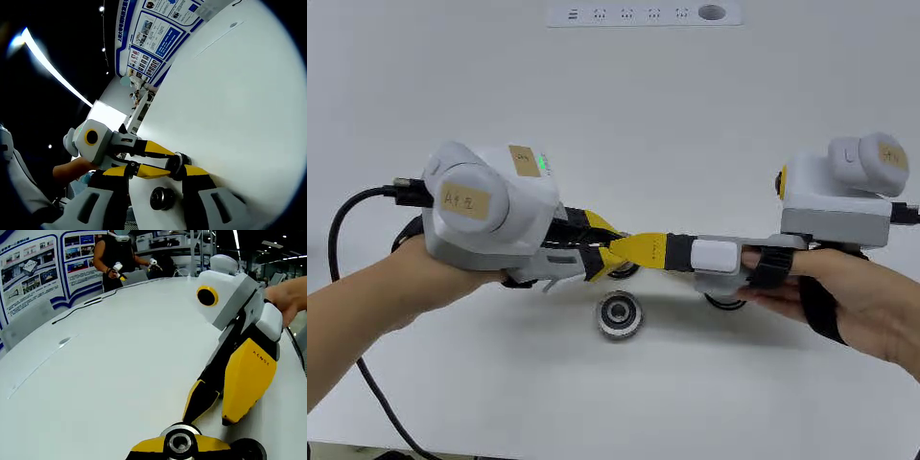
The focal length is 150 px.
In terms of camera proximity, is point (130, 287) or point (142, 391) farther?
point (130, 287)

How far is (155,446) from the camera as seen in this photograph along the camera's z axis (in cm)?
8.1

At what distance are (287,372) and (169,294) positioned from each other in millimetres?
640

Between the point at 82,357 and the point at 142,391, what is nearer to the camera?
the point at 142,391

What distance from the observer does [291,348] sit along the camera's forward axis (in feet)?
0.735

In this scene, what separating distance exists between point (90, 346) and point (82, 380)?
0.120 meters

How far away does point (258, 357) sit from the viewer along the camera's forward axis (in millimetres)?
72

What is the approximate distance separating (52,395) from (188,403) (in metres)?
0.231

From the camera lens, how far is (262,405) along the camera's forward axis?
0.442ft

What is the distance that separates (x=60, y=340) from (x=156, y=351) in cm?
34.8

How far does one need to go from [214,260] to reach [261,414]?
0.653 ft

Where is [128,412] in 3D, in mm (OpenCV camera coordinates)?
(-32, 80, 163)

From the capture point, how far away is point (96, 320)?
0.501 m

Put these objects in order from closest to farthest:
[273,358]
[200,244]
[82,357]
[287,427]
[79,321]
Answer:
1. [273,358]
2. [287,427]
3. [82,357]
4. [79,321]
5. [200,244]

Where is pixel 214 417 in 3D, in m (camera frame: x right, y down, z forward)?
(0.067, 0.081, 0.138)

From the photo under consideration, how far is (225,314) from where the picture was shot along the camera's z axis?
0.527ft

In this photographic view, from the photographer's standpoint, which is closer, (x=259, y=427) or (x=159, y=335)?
(x=259, y=427)

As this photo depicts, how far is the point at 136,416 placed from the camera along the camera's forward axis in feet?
0.518

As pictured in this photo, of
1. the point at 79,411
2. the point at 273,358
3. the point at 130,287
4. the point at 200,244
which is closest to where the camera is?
the point at 273,358

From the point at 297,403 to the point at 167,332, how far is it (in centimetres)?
28.7

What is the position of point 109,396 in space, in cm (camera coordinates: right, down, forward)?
(-6.4, 6.9, 19.0)

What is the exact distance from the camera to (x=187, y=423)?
0.123 metres

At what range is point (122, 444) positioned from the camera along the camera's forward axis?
0.127 m
